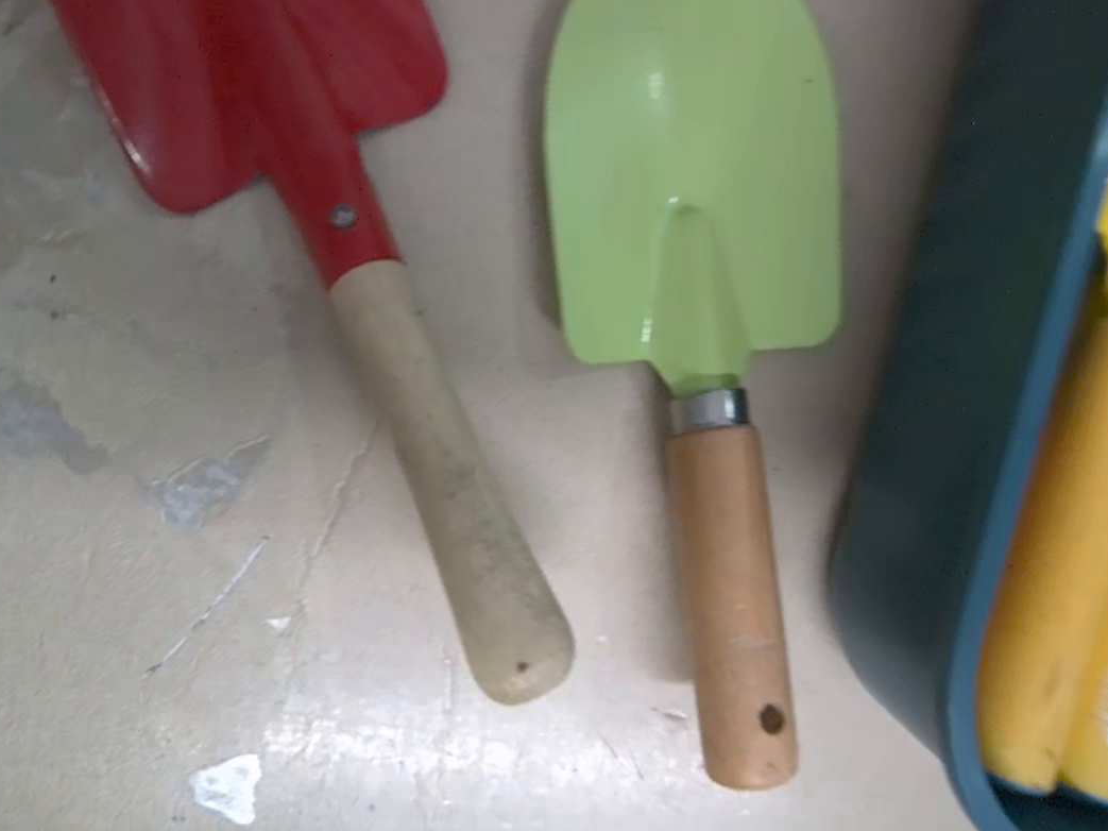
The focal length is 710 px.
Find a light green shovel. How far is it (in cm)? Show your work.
Pixel: (688, 106)
Opposite edges: (570, 345), (823, 340)
Span in the image = √((823 - 570)² + (345 - 340)²) = 253 px
True span ≈ 6.4 cm
Depth = focal length × true span / span in the image = 710 × 6.4 / 253 = 18.0 cm
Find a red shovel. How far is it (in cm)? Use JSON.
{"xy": [242, 14], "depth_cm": 13.8}
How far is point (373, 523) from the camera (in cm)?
17.0
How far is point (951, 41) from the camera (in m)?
0.178
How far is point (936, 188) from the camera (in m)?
0.177
